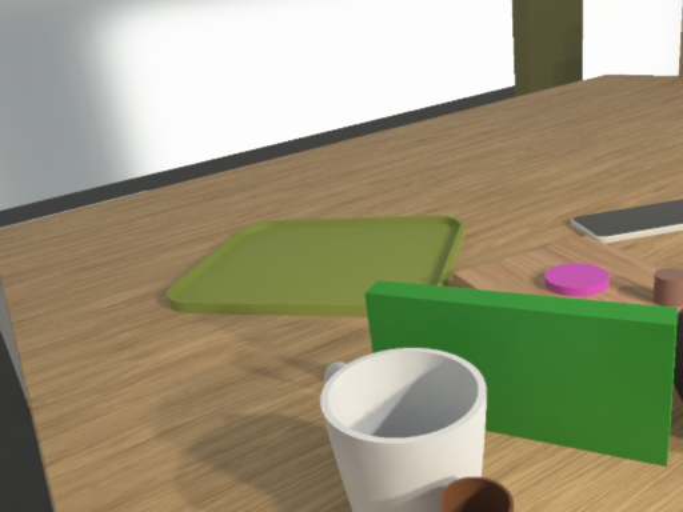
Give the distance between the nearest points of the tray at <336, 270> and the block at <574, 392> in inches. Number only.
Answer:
4.8
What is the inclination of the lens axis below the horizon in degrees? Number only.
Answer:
21
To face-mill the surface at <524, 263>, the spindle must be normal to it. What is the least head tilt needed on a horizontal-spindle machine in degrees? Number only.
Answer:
90
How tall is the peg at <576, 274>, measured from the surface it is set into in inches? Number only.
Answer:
0.3
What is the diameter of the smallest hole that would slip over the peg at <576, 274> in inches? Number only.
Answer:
2.0
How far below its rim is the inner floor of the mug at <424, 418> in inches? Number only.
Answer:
3.1
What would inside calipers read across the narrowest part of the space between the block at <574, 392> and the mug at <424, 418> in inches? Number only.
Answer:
1.5
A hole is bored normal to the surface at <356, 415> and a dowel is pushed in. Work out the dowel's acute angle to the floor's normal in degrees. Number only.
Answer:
84
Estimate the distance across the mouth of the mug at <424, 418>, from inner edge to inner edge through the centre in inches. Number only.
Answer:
3.2
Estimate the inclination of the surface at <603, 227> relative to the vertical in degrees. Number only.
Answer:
90
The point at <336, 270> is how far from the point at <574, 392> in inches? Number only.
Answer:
14.4
